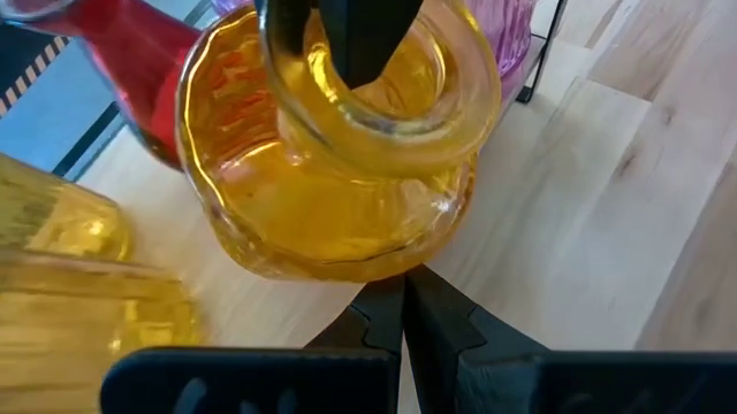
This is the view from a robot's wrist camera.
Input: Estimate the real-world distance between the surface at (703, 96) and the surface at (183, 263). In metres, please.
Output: 0.298 metres.
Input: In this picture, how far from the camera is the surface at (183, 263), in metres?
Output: 0.189 metres.
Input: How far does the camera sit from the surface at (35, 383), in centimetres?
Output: 11.2 centimetres.
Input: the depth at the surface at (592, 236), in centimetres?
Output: 19.5 centimetres.
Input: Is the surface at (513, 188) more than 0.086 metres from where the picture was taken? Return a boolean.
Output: True
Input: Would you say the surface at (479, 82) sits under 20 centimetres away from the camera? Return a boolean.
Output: True
